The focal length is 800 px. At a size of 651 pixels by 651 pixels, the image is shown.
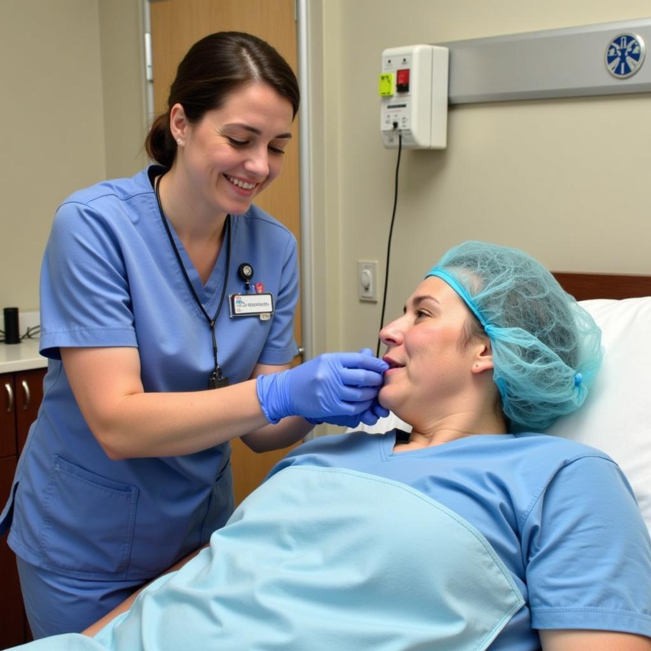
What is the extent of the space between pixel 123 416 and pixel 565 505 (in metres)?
0.69

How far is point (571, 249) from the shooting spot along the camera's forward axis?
6.48 ft

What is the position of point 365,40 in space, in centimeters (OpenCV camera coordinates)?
(12, -82, 230)

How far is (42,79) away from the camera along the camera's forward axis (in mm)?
2932

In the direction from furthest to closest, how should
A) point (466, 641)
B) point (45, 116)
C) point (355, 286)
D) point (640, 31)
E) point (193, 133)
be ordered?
1. point (45, 116)
2. point (355, 286)
3. point (640, 31)
4. point (193, 133)
5. point (466, 641)

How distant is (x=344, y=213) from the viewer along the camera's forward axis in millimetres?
2441

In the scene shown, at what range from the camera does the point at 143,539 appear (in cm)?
148

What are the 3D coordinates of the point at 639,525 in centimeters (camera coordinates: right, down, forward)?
(44, 28, 112)

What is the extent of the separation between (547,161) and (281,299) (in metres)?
0.81

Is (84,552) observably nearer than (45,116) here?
Yes

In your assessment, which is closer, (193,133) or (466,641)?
(466,641)

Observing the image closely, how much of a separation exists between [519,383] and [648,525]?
31 cm

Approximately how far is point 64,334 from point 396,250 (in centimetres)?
121

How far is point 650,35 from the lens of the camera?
1.76 metres

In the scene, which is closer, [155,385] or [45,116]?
[155,385]

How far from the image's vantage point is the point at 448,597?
3.57ft

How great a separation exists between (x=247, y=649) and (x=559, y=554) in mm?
443

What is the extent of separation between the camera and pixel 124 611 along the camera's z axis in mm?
1361

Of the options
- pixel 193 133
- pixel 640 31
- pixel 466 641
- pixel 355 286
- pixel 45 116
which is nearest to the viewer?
pixel 466 641

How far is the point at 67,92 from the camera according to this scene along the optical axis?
9.86 ft

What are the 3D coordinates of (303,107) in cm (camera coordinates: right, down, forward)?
(-7, -66, 244)

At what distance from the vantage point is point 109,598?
148 centimetres

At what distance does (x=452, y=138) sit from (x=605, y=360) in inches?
34.8
